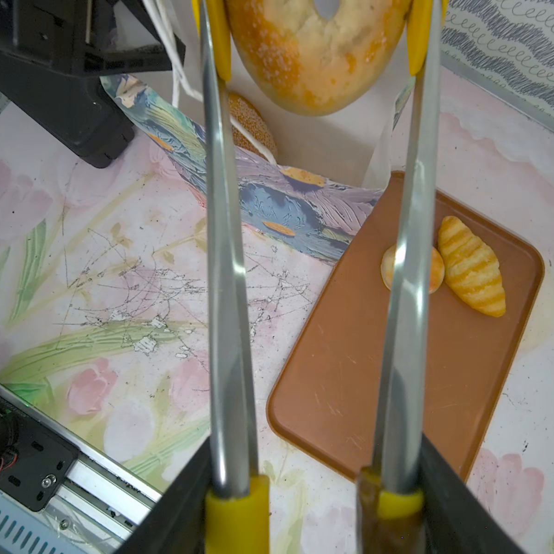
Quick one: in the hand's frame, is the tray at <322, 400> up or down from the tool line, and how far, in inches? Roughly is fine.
down by 9 in
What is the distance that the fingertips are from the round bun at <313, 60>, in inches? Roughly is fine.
approximately 4 in
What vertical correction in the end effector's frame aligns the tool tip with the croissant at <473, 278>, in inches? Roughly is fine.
down by 4 in
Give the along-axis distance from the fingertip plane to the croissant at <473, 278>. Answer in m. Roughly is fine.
approximately 0.30 m
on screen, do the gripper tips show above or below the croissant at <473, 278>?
below
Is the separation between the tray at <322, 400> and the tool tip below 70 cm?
yes
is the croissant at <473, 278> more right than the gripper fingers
yes
